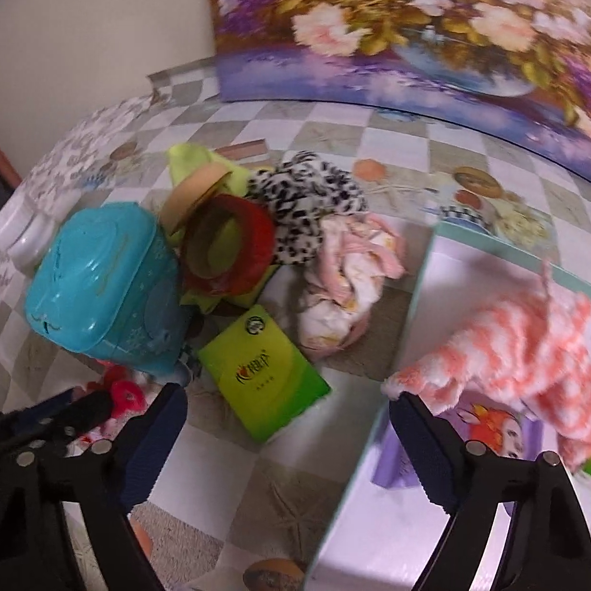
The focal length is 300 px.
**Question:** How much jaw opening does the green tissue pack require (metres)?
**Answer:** 0.047 meters

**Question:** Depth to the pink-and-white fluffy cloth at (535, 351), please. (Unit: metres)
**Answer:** 0.099 meters

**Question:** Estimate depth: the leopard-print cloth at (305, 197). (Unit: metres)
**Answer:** 0.141 meters

